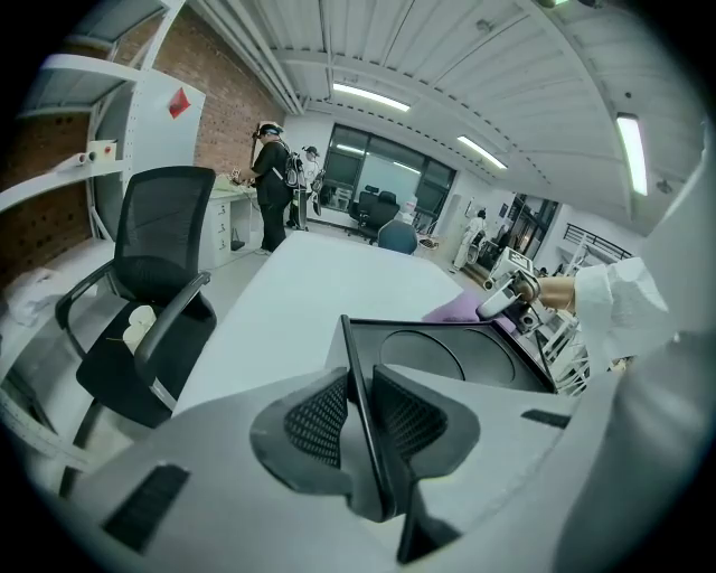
Along the optical axis, what's the offset from pixel (393, 255) to pixel (450, 141)?
(A) 2.40 metres
(B) 4.04 metres

A

How much farther away does pixel (467, 159) sit than the box at pixel (448, 358)?
(A) 5.80 metres
(B) 3.39 metres
(C) 1.98 metres
(D) 9.93 metres

B

I need to know: is pixel (376, 298) over 0.71 metres from the camera?
(A) No
(B) Yes

A

What's the depth to pixel (406, 187)?
(A) 13.98 metres
(B) 7.68 metres
(C) 25.46 metres
(D) 4.22 metres

D

Find the distance between pixel (368, 165) and the camera.
(A) 3.88 metres
(B) 2.53 metres

A

I'd like the distance from the camera to pixel (342, 160).
(A) 3.77 metres
(B) 6.58 metres

A

